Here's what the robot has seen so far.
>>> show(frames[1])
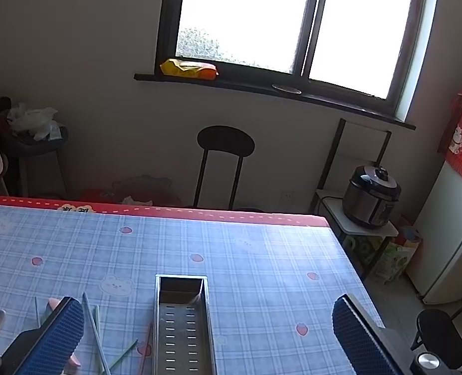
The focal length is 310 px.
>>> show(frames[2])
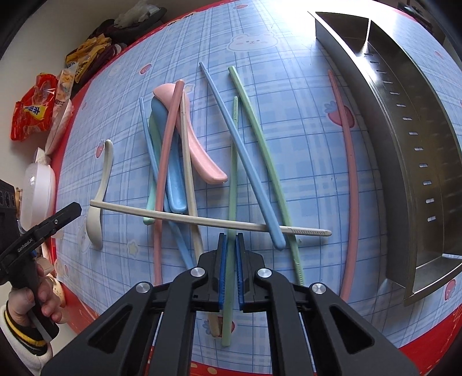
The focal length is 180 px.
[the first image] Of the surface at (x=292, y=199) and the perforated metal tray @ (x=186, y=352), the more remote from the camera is the surface at (x=292, y=199).
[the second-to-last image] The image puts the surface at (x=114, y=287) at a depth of 0.5 m.
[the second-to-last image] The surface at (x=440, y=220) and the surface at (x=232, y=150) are 1.4 m apart.
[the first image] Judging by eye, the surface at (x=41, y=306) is 0.5 m from the camera.
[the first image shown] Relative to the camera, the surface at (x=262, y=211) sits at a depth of 1.8 m.
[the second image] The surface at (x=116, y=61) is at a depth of 0.3 m.
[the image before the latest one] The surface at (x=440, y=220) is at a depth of 1.6 m.
